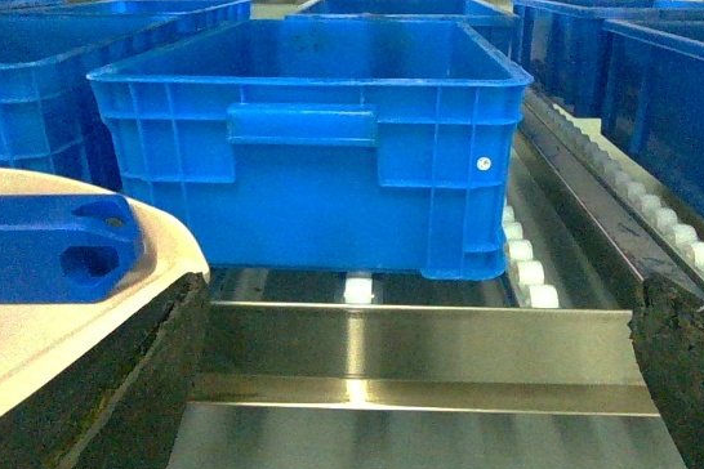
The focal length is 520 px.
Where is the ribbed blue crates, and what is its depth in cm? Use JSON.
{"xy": [316, 147], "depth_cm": 37.5}
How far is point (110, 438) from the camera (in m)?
0.069
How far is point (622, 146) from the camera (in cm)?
74.6
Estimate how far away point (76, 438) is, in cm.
6.3
